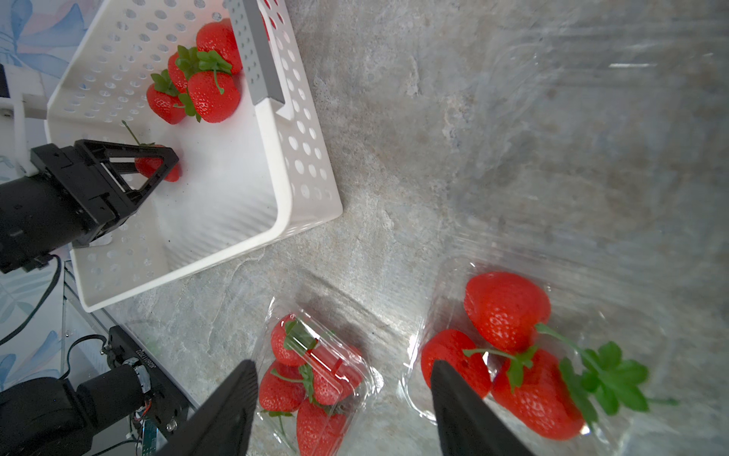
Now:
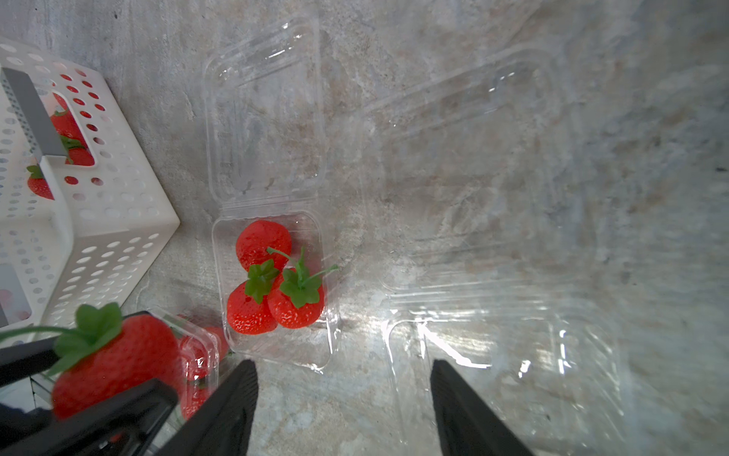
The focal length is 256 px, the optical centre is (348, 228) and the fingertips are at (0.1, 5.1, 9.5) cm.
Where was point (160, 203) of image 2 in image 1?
[330, 182]
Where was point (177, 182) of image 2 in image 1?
[353, 163]
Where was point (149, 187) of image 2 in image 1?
[323, 160]
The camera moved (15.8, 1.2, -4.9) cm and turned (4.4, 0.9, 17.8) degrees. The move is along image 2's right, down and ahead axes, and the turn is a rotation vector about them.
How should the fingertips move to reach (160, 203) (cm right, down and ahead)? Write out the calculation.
In image 1: (330, 182)
Lens distortion: small
With the camera's turn undone = (330, 182) rotated by (-4.4, -0.9, -17.8) degrees = (316, 210)
Shift in x = 316 − 160 = 156 px
Pixels from centre = 316 − 348 = -32 px
Depth = (focal length × move right − pixels from centre × move ahead) / shift = (256 × 15.8 − (-32) × (-4.9)) / 156 = (4044.8 − 156.8) / 156 = 3888 / 156 = 24.9 cm
Right of the camera ≈ -18.2 cm
Down from the camera ≈ -2.3 cm
From the fingertips = (right, down, depth) − fingertips = (-18.2, -2.3, 24.9) − (0.1, 5.1, 9.5) = (-18.3, -7.4, 15.4) cm
Between the fingers? no
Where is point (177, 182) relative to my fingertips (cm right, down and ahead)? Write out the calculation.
In image 1: (353, 163)
Lens distortion: small
With the camera's turn undone = (353, 163) rotated by (-4.4, -0.9, -17.8) degrees = (332, 185)
Shift in x = 332 − 177 = 155 px
Pixels from centre = 332 − 348 = -16 px
Depth = (focal length × move right − pixels from centre × move ahead) / shift = (256 × 15.8 − (-16) × (-4.9)) / 155 = (4044.8 − 78.4) / 155 = 3966.4 / 155 = 25.6 cm
Right of the camera ≈ -17.1 cm
Down from the camera ≈ -4.2 cm
From the fingertips = (right, down, depth) − fingertips = (-17.1, -4.2, 25.6) − (0.1, 5.1, 9.5) = (-17.2, -9.3, 16.1) cm
Between the fingers? no
